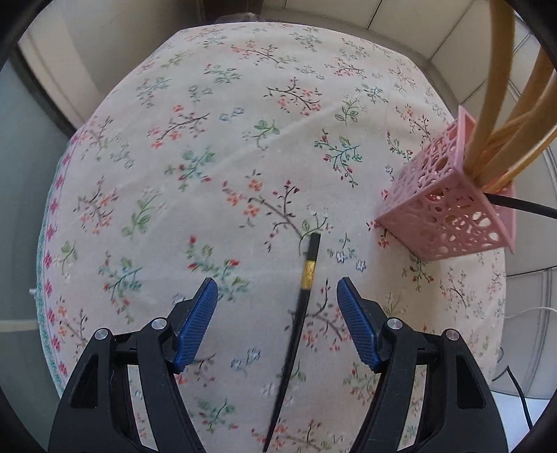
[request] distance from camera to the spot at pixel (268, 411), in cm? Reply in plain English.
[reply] Looking through the camera, the spot at pixel (268, 411) is about 12.0 cm away.
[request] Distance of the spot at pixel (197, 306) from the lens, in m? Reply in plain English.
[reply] Measured from the camera, the spot at pixel (197, 306) is 0.087 m away.
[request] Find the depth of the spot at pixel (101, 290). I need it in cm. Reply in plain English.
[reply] The spot at pixel (101, 290) has a depth from the camera of 12.4 cm.
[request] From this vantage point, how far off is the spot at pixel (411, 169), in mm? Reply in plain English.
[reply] The depth of the spot at pixel (411, 169) is 149 mm.
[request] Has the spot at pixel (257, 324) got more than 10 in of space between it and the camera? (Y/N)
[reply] N
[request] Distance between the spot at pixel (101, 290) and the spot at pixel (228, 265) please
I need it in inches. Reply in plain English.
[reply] The distance separating the spot at pixel (101, 290) and the spot at pixel (228, 265) is roughly 4.5 in.
